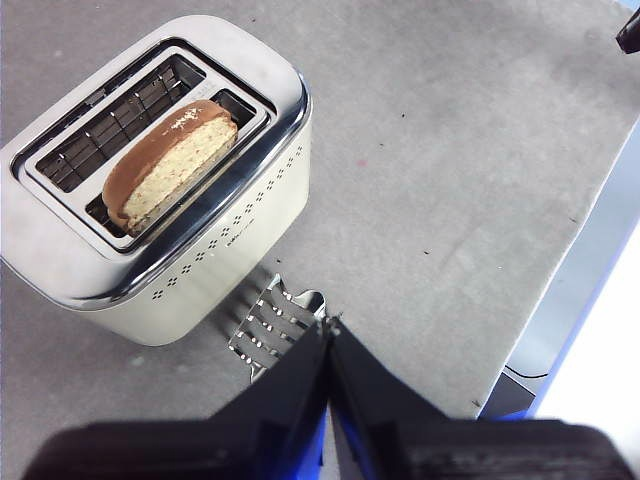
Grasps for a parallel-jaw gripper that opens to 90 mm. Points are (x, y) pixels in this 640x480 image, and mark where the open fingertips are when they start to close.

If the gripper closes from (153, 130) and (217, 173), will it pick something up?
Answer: Yes

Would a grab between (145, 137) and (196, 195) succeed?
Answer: Yes

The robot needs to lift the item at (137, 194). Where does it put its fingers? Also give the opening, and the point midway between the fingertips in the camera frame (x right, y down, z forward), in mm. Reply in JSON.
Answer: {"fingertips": [[139, 136], [207, 193]], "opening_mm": 66, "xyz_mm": [-104, -51, 307]}

